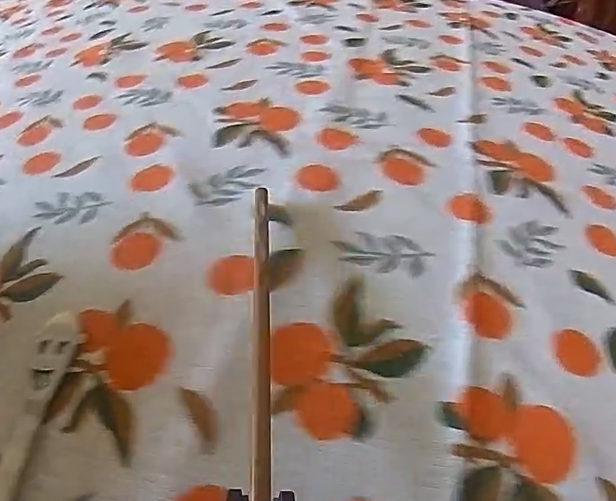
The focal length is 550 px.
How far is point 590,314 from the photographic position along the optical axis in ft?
0.647

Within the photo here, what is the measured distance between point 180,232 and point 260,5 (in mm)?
315

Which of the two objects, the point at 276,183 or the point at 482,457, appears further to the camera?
the point at 276,183

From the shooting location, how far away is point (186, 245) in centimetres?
21.4

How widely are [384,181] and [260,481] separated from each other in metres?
0.163

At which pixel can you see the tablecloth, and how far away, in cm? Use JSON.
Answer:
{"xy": [530, 202], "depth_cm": 24.8}

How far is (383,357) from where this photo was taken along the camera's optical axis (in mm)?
177

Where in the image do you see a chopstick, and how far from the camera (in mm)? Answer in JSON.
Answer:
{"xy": [259, 398], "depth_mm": 148}

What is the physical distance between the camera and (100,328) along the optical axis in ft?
0.598

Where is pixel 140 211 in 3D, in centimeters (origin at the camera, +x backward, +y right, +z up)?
(-23.1, -7.2, 1.9)

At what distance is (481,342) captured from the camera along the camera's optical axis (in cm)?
18.4

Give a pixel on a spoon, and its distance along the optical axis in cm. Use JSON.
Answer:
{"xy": [23, 433], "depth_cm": 14.9}

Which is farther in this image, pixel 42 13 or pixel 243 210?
pixel 42 13

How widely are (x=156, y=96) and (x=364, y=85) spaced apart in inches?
4.88

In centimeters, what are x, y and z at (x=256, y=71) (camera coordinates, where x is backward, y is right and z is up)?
(-34.0, -3.1, 11.6)

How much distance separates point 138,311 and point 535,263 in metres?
0.159

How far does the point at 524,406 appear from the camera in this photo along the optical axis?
165 mm

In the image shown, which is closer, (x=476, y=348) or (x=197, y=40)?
(x=476, y=348)

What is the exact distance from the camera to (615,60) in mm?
443

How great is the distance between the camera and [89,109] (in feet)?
1.006
